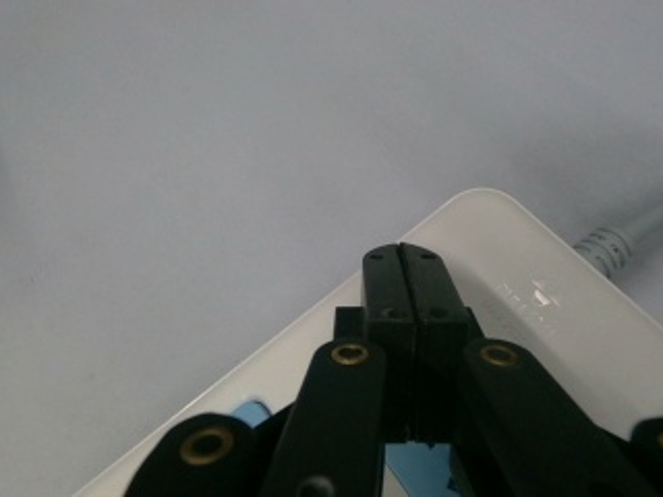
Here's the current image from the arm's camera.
Tell me the distance from the viewpoint to the white power strip near (545,311). No need to be exact.
=> 104 millimeters
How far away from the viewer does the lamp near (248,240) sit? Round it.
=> I don't see a lamp.
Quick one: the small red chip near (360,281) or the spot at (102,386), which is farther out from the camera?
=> The camera can't see the small red chip from here.
Which is the more distant of the spot at (570,218) and the spot at (483,218)?
=> The spot at (570,218)
